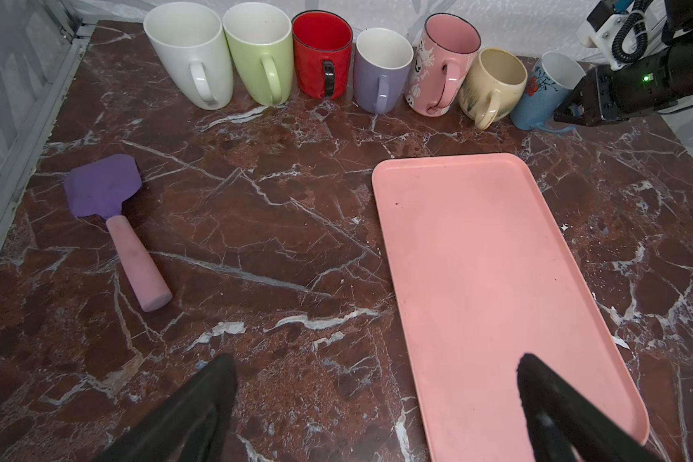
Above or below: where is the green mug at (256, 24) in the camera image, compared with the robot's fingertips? The green mug at (256, 24) appears above the robot's fingertips in the camera image.
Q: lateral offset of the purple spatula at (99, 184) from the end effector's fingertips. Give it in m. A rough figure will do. 0.31 m to the left, more or less.
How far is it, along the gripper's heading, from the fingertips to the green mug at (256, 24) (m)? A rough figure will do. It's 0.39 m.
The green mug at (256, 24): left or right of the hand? My answer: left.
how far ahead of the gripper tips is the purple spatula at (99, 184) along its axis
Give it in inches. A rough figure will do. About 9 in.
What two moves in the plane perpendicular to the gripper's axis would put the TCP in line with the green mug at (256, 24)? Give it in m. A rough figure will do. It's 0.16 m to the left and 0.13 m up in the gripper's frame.
